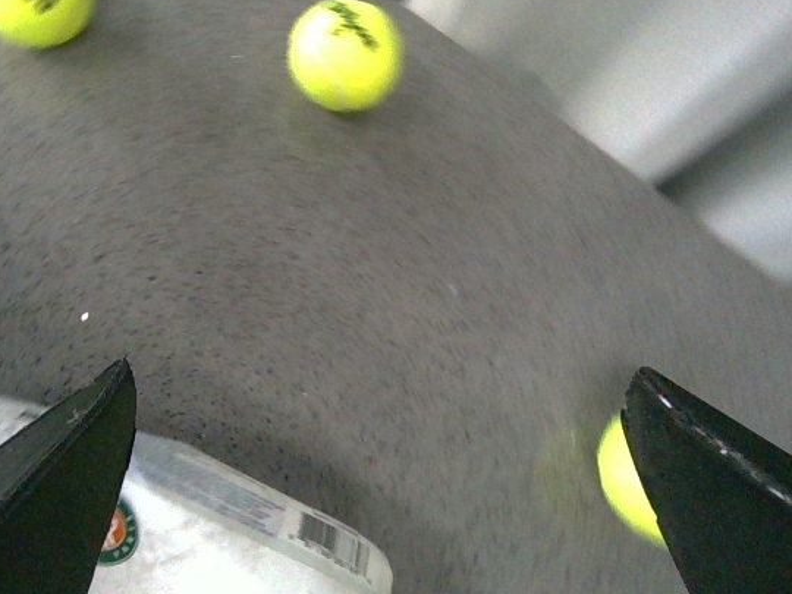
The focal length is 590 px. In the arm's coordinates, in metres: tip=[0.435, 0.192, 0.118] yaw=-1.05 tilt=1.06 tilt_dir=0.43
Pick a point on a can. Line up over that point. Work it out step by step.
Can: at (197, 527)
Spot straight below the gripper: (275, 497)
Offset right in the picture ~ -0.029 m
Offset up in the picture ~ -0.013 m
Picture right, in the arm's axes = (cos(yaw), sin(yaw)) = (cos(-1.05), sin(-1.05)) = (0.498, -0.867)
Picture up, in the arm's axes = (-sin(yaw), cos(yaw)) = (0.867, 0.498)
Move = offset right * picture right + offset up * picture up = -0.029 * (0.498, -0.867) + (-0.013) * (0.867, 0.498) = (-0.026, 0.019) m
Goal = tip + move = (0.435, 0.192) + (-0.026, 0.019) = (0.409, 0.211) m
Length of the move = sqrt((-0.026)**2 + 0.019**2) = 0.032 m
Lined up to begin with (within 0.02 m)? 0.032 >= 0.02, so no
